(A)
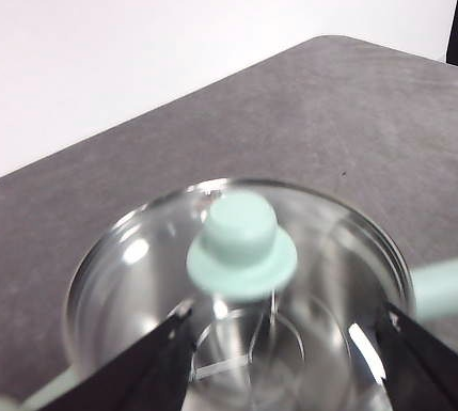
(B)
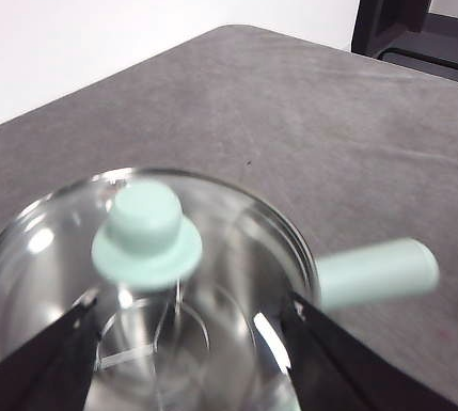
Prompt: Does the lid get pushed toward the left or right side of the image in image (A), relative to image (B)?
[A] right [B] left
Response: A

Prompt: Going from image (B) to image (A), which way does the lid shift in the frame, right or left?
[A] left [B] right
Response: B

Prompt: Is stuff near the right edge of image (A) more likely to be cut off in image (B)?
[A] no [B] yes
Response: A

